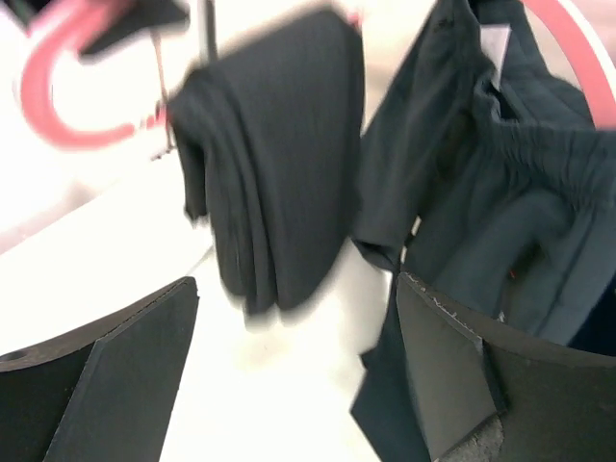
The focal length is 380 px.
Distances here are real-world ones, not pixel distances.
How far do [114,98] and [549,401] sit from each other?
860 mm

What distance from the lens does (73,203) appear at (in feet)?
2.464

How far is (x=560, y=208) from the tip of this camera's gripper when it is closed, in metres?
0.150

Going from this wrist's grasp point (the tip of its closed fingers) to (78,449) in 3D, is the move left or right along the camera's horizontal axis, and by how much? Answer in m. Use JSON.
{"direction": "left", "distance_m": 0.040}

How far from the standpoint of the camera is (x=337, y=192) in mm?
403

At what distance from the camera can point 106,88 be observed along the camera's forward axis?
28.34 inches

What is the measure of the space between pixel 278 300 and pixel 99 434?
0.296 metres

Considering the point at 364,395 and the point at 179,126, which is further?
the point at 364,395

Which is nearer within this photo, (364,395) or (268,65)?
(268,65)

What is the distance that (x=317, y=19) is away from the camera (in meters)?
0.315

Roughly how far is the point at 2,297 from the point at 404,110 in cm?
64.7

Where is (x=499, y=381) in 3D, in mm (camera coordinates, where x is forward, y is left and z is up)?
(67, -34, -26)

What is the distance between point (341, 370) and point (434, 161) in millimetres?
322

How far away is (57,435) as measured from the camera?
68 mm

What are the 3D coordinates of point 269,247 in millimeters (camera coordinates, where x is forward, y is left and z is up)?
(337, 36, -12)

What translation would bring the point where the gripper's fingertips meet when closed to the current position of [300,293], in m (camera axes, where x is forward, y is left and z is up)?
(0.241, 0.004, -0.041)

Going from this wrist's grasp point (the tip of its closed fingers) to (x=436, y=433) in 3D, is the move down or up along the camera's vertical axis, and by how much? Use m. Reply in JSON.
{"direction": "down", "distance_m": 0.035}

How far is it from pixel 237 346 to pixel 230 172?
0.332 m

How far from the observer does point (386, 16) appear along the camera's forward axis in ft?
1.787

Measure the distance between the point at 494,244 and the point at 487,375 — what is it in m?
0.196

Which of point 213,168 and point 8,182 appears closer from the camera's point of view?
point 213,168

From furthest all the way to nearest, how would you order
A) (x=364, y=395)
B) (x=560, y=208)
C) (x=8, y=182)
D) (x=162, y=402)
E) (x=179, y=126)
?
1. (x=8, y=182)
2. (x=364, y=395)
3. (x=179, y=126)
4. (x=560, y=208)
5. (x=162, y=402)

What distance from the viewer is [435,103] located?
38.5 centimetres

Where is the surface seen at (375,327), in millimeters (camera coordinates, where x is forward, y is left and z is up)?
(584, -101, -144)

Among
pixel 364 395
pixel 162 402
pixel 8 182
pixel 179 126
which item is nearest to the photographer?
pixel 162 402

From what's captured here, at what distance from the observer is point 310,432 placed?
0.466 metres

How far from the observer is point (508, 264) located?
236mm
